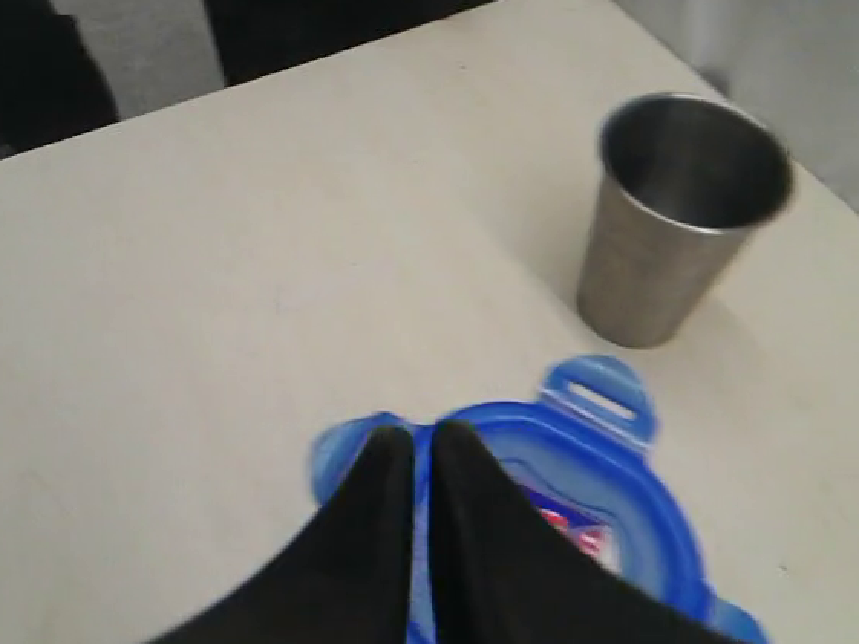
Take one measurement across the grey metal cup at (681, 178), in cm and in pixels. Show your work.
True size ≈ 13.3 cm
Edges: (578, 299), (739, 111)
Size in the image = √((739 - 578)² + (299 - 111)²) = 248 px
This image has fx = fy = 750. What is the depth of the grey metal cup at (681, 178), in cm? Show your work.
Distance = focal length · true size / size in the image = 750 · 13.3 / 248 = 40.2 cm
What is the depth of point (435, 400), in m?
0.427
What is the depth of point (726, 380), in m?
0.442
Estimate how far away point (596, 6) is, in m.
0.648
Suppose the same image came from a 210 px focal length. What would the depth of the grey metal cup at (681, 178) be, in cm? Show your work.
Distance = focal length · true size / size in the image = 210 · 13.3 / 248 = 11.3 cm
